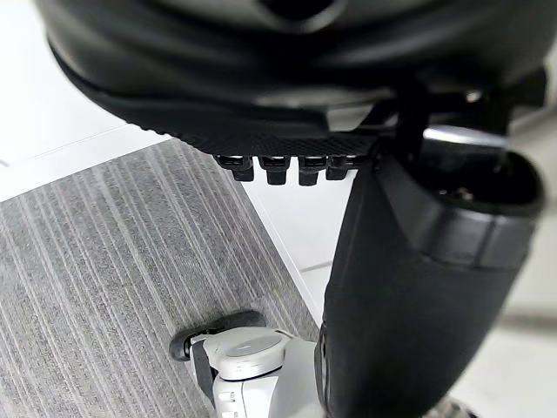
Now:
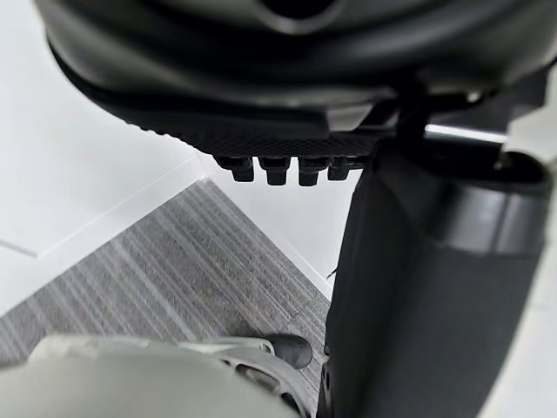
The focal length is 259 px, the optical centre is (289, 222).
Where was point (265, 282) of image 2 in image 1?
[240, 255]
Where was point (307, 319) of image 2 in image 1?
[272, 302]
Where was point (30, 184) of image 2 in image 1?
[3, 91]
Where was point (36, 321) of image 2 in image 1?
[0, 232]
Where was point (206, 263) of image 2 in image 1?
[185, 220]
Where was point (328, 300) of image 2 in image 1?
[298, 289]
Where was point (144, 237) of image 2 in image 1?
[126, 174]
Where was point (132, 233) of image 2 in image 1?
[115, 167]
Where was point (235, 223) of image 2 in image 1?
[226, 186]
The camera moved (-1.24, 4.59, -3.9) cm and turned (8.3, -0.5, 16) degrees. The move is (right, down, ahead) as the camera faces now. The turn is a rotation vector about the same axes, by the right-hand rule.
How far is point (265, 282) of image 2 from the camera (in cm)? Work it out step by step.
Match in image 1: (240, 255)
Lens distortion: small
Without the rotation = (240, 255) rotated by (-8.3, 0.5, -16) degrees = (257, 306)
Parallax in y = 306 - 282 = 24 px
Pixels from centre = 306 - 222 = 84 px
Depth = (focal length * move down - pixels from centre * move ahead) / parallax = (259 * 4.59 - 84 * (-3.9)) / 24 = (1188.81 - (-327.6)) / 24 = 1516.41 / 24 = 63.2 cm
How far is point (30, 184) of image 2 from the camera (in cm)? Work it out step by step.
Match in image 1: (3, 91)
Lens distortion: too large to triangulate
Estimated depth ≈ 40.4 cm
